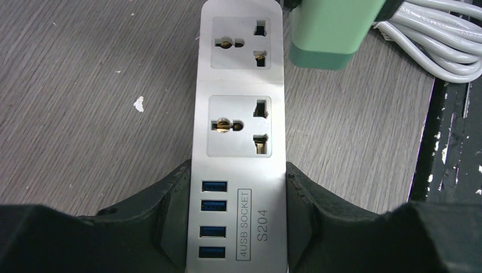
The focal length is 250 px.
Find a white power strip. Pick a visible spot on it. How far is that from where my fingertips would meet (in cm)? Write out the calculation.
Where the fingertips would meet: pixel (236, 167), depth ≈ 14.9 cm
White power strip: pixel (236, 230), depth ≈ 11.8 cm
Forward = object depth - fingertip depth = 11.8 - 14.9 = -3.1 cm
Right of the fingertips ≈ 0.0 cm
Down from the fingertips ≈ 2.7 cm
Total distance = √(forward² + right² + down²) = √((-3.1)² + 0.0² + 2.7²) = 4.1 cm
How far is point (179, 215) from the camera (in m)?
0.111
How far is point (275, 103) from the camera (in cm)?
13.4
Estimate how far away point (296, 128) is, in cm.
16.8
